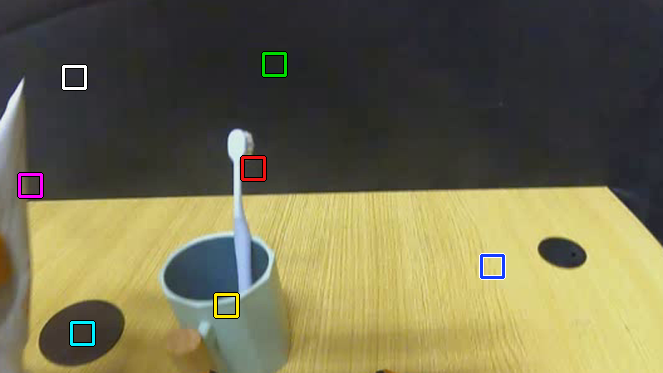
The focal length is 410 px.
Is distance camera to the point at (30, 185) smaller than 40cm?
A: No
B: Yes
A
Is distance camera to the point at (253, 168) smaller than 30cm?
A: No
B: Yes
A
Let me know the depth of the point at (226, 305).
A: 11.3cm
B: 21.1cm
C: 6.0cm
B
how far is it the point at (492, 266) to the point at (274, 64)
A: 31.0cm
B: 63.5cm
A
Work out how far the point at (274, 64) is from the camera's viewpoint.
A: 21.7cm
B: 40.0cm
B
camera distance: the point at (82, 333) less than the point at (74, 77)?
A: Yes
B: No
A
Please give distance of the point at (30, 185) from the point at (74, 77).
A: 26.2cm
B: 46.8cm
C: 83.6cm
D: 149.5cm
A
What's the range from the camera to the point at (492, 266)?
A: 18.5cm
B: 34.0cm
B
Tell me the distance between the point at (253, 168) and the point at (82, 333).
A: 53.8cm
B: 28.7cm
B
